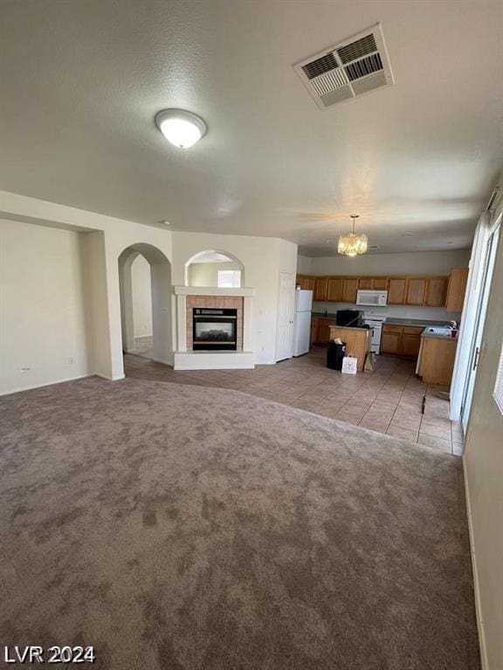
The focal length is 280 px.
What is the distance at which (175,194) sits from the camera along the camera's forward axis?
3.21 m

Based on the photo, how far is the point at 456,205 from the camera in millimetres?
3314

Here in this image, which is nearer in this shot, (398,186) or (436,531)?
(436,531)

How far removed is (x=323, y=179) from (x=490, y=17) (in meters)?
1.64

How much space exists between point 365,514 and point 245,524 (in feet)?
2.83

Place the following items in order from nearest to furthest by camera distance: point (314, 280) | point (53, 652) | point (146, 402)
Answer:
point (53, 652) → point (146, 402) → point (314, 280)

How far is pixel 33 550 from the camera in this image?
164 cm

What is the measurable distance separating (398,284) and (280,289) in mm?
3324

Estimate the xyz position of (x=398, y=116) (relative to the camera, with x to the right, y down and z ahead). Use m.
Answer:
(0.90, -1.33, 1.68)

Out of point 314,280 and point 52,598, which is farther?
point 314,280

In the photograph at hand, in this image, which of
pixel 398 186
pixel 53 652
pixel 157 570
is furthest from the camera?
pixel 398 186

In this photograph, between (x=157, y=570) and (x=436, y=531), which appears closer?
(x=157, y=570)

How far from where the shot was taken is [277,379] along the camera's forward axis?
16.4ft

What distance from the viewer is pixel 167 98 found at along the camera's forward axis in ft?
5.20

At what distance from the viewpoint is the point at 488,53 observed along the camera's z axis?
1223 millimetres

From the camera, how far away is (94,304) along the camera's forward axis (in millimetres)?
4680

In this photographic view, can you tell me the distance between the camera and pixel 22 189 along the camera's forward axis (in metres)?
3.18

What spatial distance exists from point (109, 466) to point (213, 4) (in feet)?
9.81

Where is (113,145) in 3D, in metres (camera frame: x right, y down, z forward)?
(-1.06, -1.46, 2.12)

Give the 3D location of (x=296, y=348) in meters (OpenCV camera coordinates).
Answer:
(1.10, 0.33, 6.75)

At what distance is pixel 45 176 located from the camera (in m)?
2.79

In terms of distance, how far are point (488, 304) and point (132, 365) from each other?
18.6 feet

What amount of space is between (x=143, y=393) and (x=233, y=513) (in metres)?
2.65
